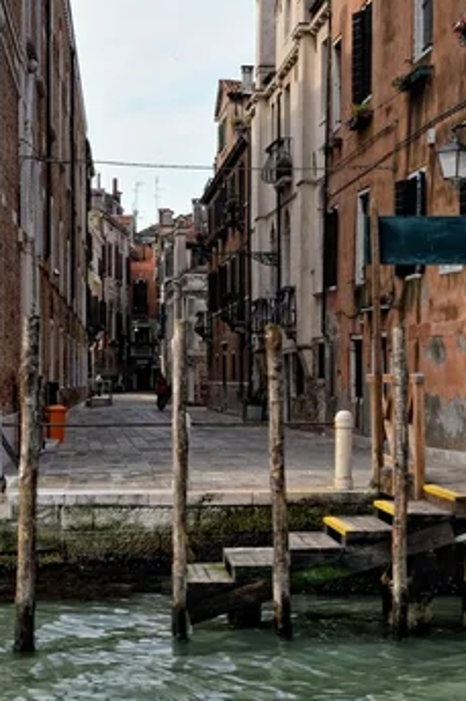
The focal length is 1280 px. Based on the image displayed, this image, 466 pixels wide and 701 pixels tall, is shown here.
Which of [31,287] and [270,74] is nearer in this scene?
[31,287]

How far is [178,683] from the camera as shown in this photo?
8.23 m

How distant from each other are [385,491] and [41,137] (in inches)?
484

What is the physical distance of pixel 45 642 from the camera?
30.5 feet

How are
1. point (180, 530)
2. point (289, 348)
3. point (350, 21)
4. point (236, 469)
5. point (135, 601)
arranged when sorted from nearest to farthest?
point (180, 530) → point (135, 601) → point (236, 469) → point (350, 21) → point (289, 348)

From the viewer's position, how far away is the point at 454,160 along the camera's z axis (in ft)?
46.4

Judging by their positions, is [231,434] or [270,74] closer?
[231,434]

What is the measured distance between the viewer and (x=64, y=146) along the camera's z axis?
30.3m

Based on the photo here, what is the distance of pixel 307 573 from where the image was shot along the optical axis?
1130 cm

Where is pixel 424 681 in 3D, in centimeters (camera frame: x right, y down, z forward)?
(125, 216, 834)

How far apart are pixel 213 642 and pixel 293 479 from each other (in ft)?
12.2

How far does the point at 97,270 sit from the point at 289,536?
57.1 m

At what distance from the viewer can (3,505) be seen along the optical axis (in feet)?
36.7

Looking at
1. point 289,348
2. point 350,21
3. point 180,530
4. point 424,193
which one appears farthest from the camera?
point 289,348

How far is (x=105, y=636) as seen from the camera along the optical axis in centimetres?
956

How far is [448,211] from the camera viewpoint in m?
16.2

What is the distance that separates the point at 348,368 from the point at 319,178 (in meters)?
4.46

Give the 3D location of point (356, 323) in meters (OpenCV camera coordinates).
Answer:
(2.09, -0.45, 21.64)

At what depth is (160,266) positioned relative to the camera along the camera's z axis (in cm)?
7540

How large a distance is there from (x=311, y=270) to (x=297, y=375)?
249 cm

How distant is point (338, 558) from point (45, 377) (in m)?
13.4

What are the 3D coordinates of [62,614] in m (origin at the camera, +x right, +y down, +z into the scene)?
(-1.39, 2.14, 10.38)

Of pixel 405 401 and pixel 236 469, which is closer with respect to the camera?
pixel 405 401
